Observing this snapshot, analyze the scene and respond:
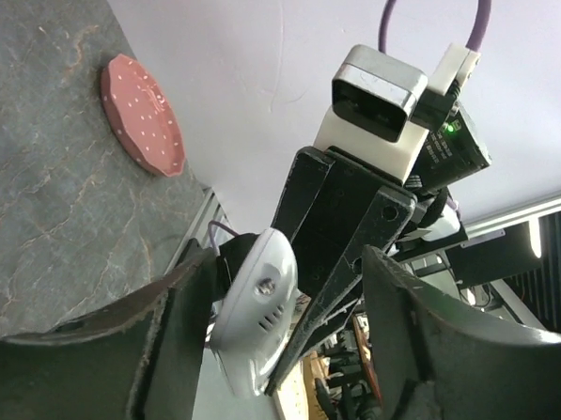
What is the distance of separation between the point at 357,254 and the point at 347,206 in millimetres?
27

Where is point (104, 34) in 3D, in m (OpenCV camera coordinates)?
(-0.272, -0.272, 0.572)

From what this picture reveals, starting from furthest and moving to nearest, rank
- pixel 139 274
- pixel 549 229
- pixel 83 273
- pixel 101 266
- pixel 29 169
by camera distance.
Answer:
pixel 549 229, pixel 139 274, pixel 101 266, pixel 83 273, pixel 29 169

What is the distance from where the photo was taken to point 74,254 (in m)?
0.36

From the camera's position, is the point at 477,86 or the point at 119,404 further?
the point at 477,86

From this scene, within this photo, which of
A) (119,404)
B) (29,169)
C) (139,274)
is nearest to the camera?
(119,404)

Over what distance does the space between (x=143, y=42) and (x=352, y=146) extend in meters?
0.61

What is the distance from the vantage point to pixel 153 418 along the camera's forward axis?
0.280 ft

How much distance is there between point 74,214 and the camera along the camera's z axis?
1.257 ft

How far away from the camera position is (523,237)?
0.93 m

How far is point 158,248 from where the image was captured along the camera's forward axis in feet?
1.70

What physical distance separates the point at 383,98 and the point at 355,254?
82 mm

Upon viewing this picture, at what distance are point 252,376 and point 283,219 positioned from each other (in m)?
0.09

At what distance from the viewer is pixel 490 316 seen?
3.16 inches

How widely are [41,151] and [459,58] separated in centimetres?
37.5

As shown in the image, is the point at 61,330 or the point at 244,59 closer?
the point at 61,330

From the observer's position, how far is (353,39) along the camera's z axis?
2.227ft

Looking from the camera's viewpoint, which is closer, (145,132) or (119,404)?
(119,404)

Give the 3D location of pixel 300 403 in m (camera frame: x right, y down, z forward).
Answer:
(0.049, 0.481, 0.911)

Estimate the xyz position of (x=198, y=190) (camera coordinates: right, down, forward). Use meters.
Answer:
(-0.162, -0.039, 0.740)

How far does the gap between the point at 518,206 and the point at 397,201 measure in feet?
2.59

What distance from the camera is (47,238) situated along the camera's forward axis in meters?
0.34

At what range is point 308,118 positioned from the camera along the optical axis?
74.7 cm
